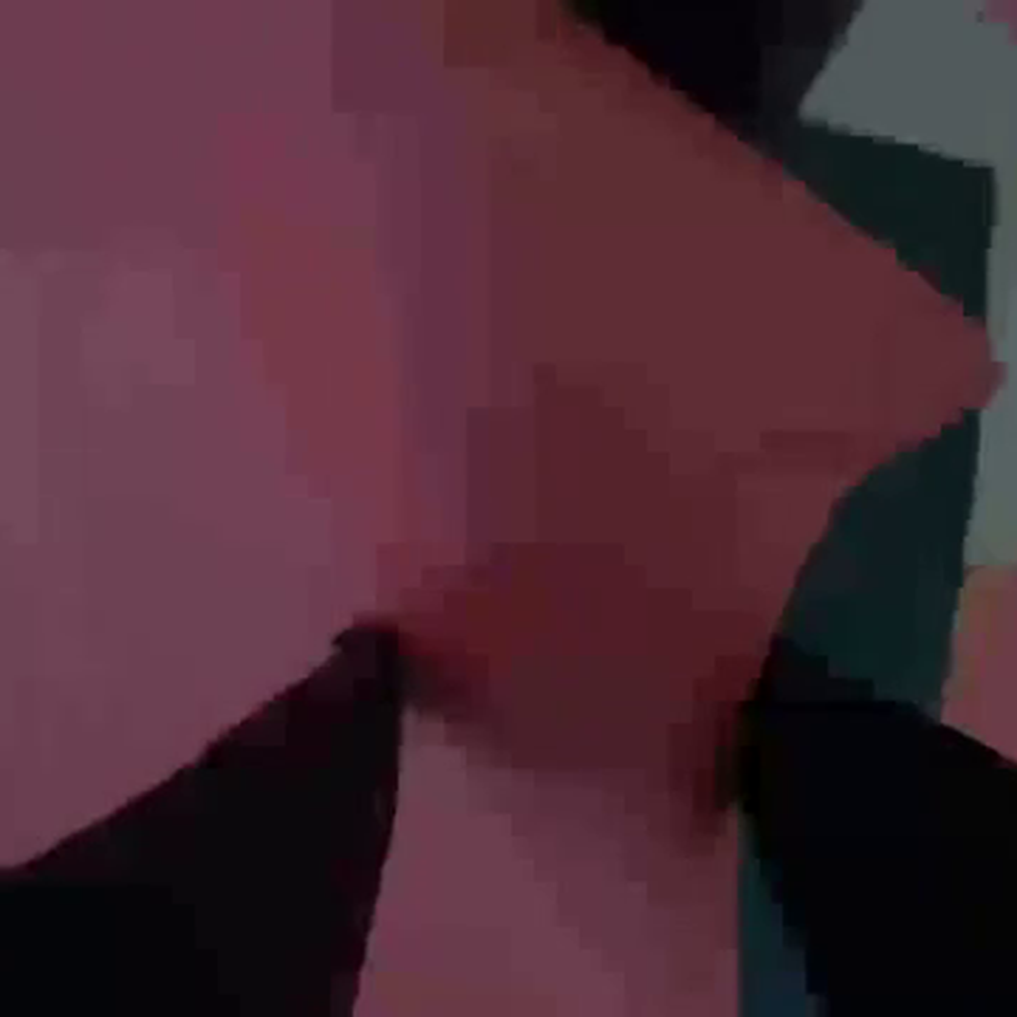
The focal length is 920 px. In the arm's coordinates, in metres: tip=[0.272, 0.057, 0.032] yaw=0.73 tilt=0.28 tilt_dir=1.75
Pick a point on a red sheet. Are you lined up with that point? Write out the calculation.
Red sheet: pixel (580, 665)
Where the gripper would land: (557, 676)
Gap right in the picture ≈ 0.003 m
Gap up in the picture ≈ 0.002 m
Picture right, in the arm's axes = (cos(yaw), sin(yaw)) = (cos(0.73), sin(0.73)) = (0.745, 0.667)
Picture up, in the arm's axes = (-sin(yaw), cos(yaw)) = (-0.667, 0.745)
Move = gap right · picture right + gap up · picture up = 0.003 · (0.745, 0.667) + 0.002 · (-0.667, 0.745) = (0.001, 0.003) m
New position = tip + move = (0.272, 0.057) + (0.001, 0.003) = (0.273, 0.060) m
Length of the move = √(0.001² + 0.003²) = 0.003 m
Lined up (within 0.02 m)? 0.003 < 0.02, so yes
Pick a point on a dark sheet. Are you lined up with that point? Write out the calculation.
Dark sheet: pixel (891, 577)
Where the gripper would land: (557, 676)
Gap right in the picture ≈ 0.044 m
Gap up in the picture ≈ 0.010 m
Picture right, in the arm's axes = (cos(yaw), sin(yaw)) = (cos(0.73), sin(0.73)) = (0.745, 0.667)
Picture up, in the arm's axes = (-sin(yaw), cos(yaw)) = (-0.667, 0.745)
Move = gap right · picture right + gap up · picture up = 0.044 · (0.745, 0.667) + 0.010 · (-0.667, 0.745) = (0.026, 0.037) m
New position = tip + move = (0.272, 0.057) + (0.026, 0.037) = (0.298, 0.094) m
Length of the move = √(0.026² + 0.037²) = 0.045 m
Lined up (within 0.02 m)? 0.045 ≥ 0.02, so no
